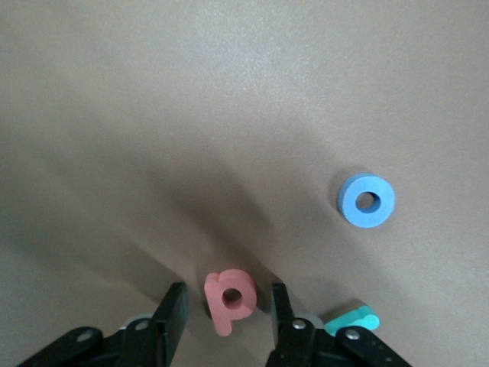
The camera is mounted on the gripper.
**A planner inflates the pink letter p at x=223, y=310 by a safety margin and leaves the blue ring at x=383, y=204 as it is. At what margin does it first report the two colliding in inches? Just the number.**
2.2

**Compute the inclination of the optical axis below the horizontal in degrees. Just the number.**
77

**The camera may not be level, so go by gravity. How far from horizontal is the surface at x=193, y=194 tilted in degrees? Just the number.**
0

